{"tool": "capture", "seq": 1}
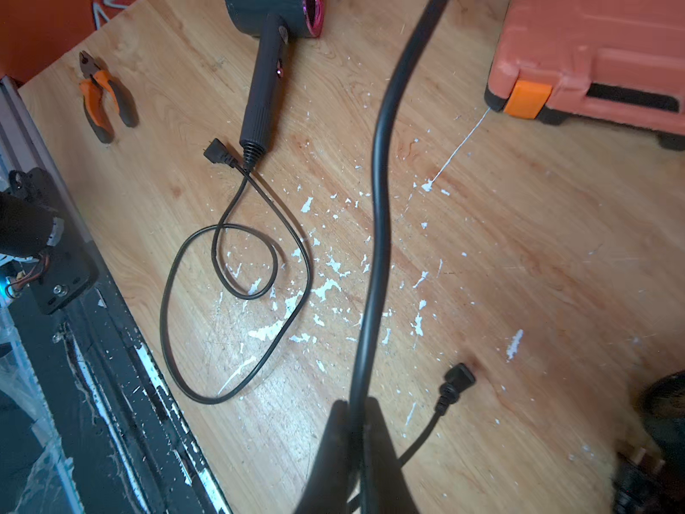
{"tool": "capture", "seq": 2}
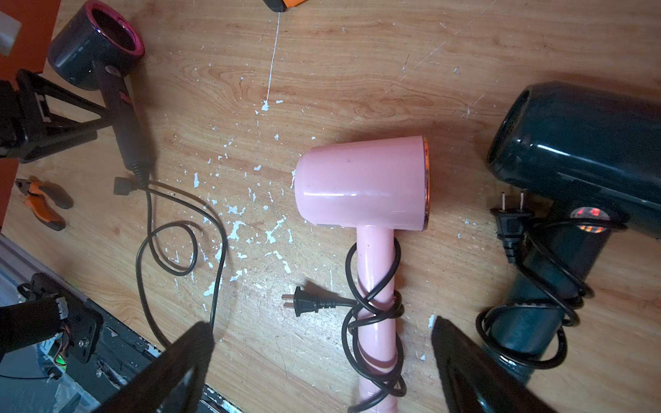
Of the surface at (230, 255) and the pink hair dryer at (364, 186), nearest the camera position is the pink hair dryer at (364, 186).
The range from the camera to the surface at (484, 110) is 9 inches.
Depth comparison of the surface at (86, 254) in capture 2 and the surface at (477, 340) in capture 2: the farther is the surface at (86, 254) in capture 2.
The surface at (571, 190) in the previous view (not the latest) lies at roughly 11 inches from the camera.
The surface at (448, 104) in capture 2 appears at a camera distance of 9 inches.
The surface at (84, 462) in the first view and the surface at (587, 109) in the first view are 24 inches apart.
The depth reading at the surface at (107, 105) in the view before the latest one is 17 inches.
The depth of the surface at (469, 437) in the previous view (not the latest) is 10 inches.
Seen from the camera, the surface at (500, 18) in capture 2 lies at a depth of 9 inches.
